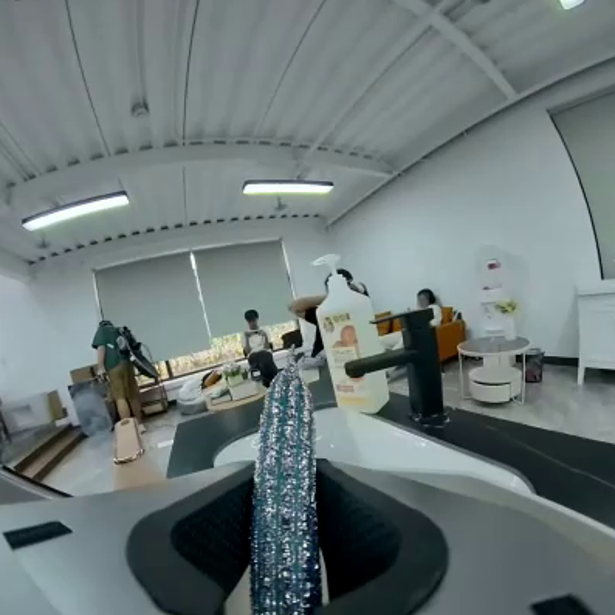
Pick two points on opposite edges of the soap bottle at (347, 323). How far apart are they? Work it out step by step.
True size ≈ 30.8 cm
Opposite edges: (331, 254), (368, 412)
Apparent size = √((368 - 331)² + (412 - 254)²) = 162 px
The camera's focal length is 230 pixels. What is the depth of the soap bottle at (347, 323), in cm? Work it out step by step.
Distance = focal length · true size / apparent size = 230 · 30.8 / 162 = 43.7 cm
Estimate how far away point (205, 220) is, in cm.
334.9
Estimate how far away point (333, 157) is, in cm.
237.0
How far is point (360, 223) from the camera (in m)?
3.576
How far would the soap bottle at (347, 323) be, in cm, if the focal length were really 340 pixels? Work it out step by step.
Distance = focal length · true size / apparent size = 340 · 30.8 / 162 = 64.6 cm
